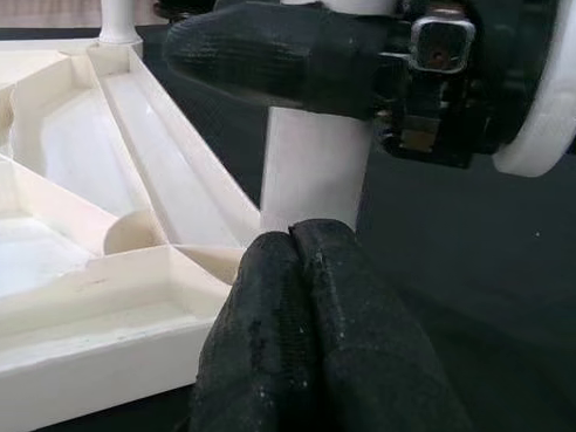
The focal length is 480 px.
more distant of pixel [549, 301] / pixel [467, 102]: Pixel [549, 301].
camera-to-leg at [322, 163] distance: 145 millimeters.
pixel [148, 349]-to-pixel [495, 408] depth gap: 55 millimeters.
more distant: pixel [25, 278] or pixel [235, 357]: Pixel [25, 278].
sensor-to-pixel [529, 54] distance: 110 millimeters.
